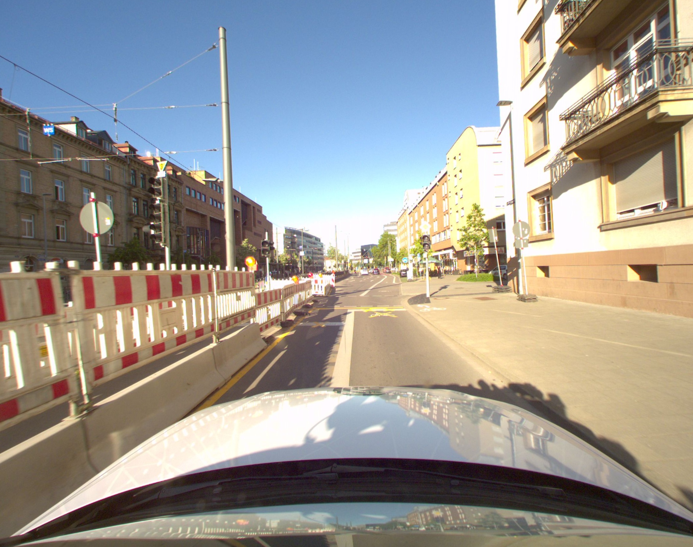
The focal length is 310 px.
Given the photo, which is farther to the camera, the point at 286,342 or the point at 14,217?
the point at 14,217

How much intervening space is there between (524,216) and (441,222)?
47.5 meters

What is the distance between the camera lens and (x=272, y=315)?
8014 mm

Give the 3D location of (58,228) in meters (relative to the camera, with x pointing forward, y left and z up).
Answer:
(34.97, 31.43, 4.91)

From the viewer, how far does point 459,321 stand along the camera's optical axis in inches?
323

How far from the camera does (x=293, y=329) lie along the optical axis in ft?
27.3

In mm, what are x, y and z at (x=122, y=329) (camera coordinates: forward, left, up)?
(2882, 2009, -494)

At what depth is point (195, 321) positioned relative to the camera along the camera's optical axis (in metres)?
4.05

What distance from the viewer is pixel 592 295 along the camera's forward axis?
9.34m

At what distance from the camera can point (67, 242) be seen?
103 feet

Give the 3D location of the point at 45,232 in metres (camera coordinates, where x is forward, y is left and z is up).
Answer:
(25.76, 24.17, 3.31)

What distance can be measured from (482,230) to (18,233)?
1649 inches

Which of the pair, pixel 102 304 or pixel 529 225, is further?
pixel 529 225

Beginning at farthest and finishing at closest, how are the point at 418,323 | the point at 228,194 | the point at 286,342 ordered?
1. the point at 228,194
2. the point at 418,323
3. the point at 286,342

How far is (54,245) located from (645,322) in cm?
4134

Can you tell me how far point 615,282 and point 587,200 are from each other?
2.62 metres

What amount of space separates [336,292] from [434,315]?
12.8m

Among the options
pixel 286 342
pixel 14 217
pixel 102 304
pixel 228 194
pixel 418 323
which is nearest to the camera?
pixel 102 304

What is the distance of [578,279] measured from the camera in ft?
32.7

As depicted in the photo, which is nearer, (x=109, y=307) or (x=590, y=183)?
(x=109, y=307)

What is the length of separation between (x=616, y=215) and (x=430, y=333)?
6.45 meters

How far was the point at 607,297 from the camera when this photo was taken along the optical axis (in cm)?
875

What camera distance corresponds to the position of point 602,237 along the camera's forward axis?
8887 millimetres
